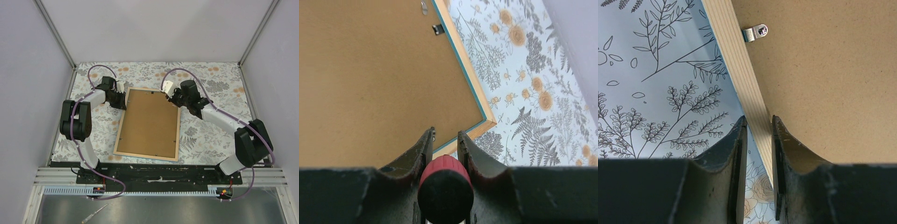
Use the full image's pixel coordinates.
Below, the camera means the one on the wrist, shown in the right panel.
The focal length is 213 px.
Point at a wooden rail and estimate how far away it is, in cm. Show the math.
Pixel: (732, 51)
Edges: (730, 75), (752, 67)
Apparent size = √((752 - 730)² + (75 - 67)²) = 23 px
Physical size ≈ 1.4 cm
Depth = focal length × physical size / apparent size = 213 × 1.4 / 23 = 13.0 cm
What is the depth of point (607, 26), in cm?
11.6
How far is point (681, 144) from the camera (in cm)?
15.4
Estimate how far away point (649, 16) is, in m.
0.120
